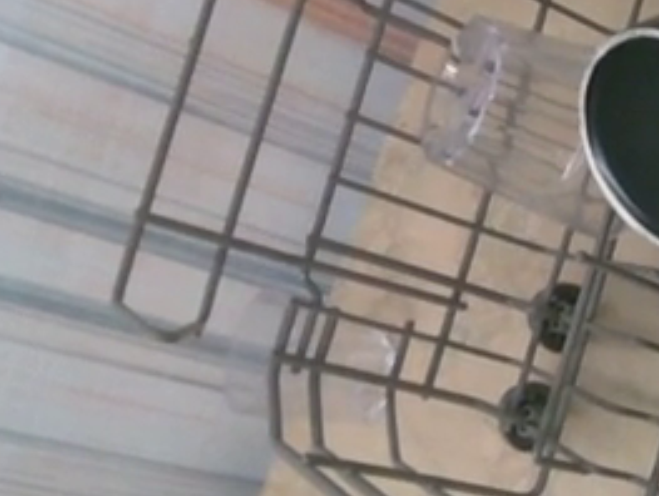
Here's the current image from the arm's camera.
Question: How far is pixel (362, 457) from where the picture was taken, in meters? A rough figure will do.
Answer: 0.67 m

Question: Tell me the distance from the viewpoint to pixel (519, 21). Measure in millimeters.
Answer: 650 mm

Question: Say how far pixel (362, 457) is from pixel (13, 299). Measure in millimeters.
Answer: 302 mm

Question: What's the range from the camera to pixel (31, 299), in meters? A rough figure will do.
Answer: 0.78 m

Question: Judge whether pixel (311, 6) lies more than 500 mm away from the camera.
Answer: yes

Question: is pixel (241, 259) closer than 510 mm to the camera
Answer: no

